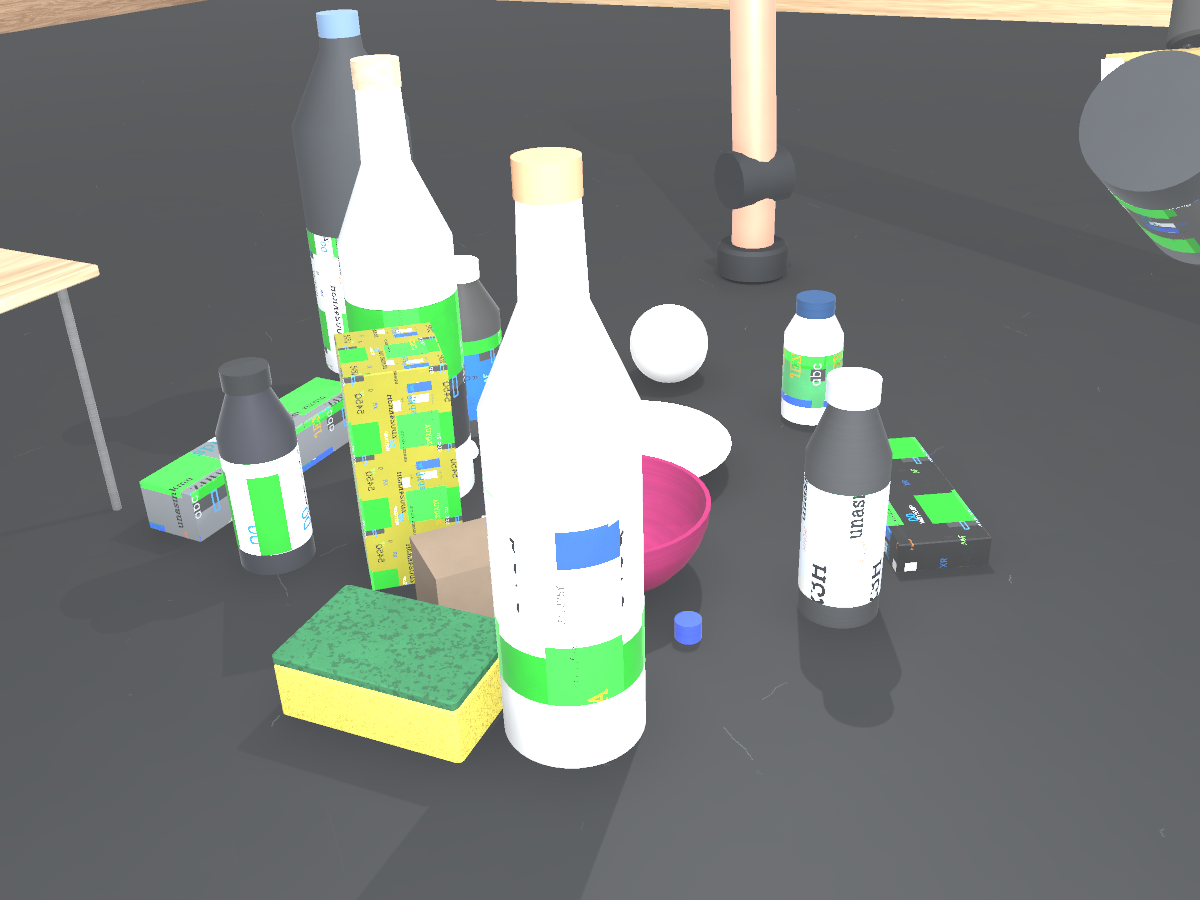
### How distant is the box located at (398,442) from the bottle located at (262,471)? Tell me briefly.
Roughly 3.7 inches.

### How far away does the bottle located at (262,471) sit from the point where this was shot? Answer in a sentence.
Its depth is about 28.7 inches.

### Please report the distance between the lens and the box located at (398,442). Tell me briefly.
Around 27.6 inches.

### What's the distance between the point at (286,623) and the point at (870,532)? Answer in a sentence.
I'd say 13.9 inches.

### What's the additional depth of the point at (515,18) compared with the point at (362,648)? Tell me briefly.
Estimated 97.9 inches.

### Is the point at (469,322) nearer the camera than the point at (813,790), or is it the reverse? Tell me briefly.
The point at (813,790), I think.

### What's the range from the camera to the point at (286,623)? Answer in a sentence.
The point at (286,623) sits about 28.2 inches away.

